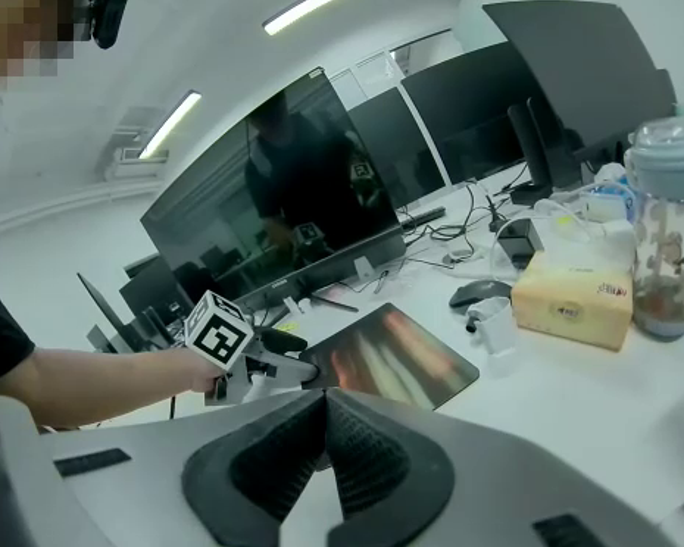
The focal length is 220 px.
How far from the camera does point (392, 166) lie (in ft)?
2.269

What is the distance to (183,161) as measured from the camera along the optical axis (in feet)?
9.412

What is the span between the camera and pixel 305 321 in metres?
0.531

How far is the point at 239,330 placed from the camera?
258mm

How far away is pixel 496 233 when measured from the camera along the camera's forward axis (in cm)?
39.8

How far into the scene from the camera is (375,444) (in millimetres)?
65

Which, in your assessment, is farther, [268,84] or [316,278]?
[268,84]

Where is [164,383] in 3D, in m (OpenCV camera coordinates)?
(-0.239, 0.149, 0.229)

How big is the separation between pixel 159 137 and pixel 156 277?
231.4 centimetres

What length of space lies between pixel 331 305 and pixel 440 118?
64.5cm

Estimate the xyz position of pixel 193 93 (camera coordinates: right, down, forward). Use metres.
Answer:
(-1.617, -2.036, 1.765)

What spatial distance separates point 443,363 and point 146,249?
4.205 metres

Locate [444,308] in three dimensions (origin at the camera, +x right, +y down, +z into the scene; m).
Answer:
(0.162, 0.053, 0.331)

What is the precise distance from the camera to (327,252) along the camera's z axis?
48.1cm

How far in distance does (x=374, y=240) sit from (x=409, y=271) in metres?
0.118

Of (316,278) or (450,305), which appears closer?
(450,305)

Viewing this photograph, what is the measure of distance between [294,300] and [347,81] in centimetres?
298.4

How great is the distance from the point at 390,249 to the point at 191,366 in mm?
497

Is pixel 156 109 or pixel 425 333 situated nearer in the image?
pixel 425 333

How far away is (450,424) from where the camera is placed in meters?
0.066

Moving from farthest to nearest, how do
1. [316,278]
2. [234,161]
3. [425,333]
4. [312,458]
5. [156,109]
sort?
[156,109] → [316,278] → [234,161] → [425,333] → [312,458]

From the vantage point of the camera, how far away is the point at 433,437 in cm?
5.9

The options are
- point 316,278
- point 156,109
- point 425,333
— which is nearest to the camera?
point 425,333
